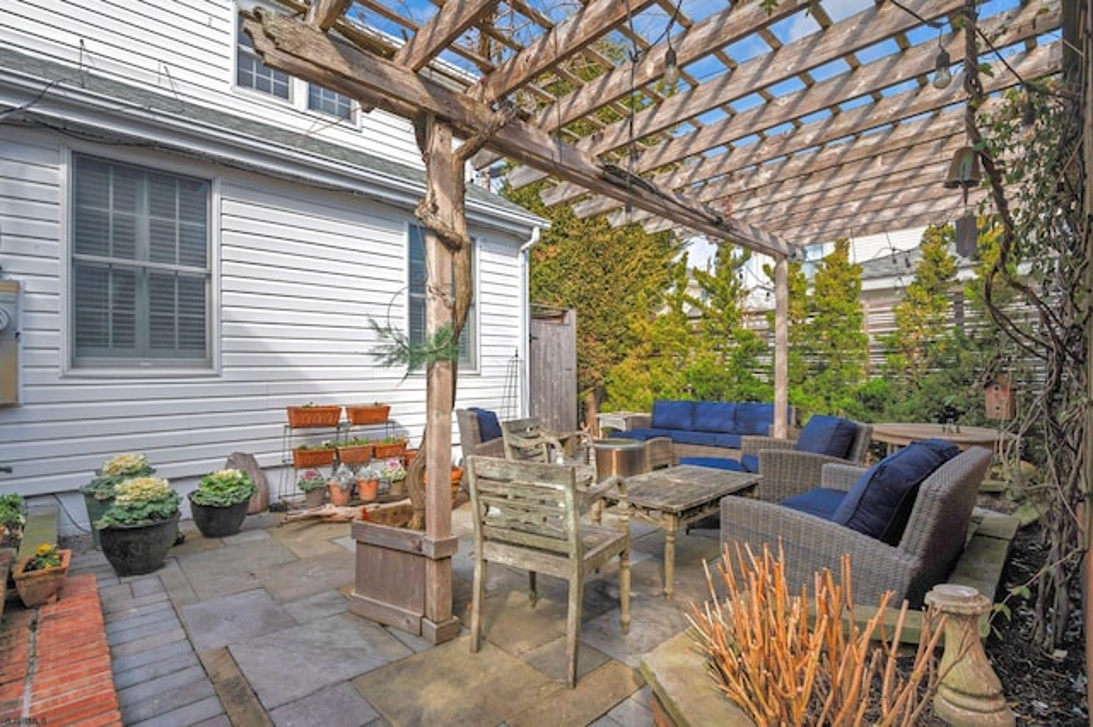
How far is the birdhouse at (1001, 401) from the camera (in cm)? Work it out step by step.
Opposite edges: (1001, 375), (1001, 422)
Real size ≈ 39.5 cm
Size in the image = 422 − 375 = 47 px
Focal length ≈ 550 px
Depth = focal length × real size ÷ size in the image = 550 × 39.5 ÷ 47 = 462.2 cm
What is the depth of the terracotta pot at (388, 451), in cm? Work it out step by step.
Opposite edges: (372, 451), (406, 449)
Real size ≈ 35.7 cm
Size in the image = √((406 − 372)² + (451 − 449)²) = 34 px
Depth = focal length × real size ÷ size in the image = 550 × 35.7 ÷ 34 = 577.5 cm
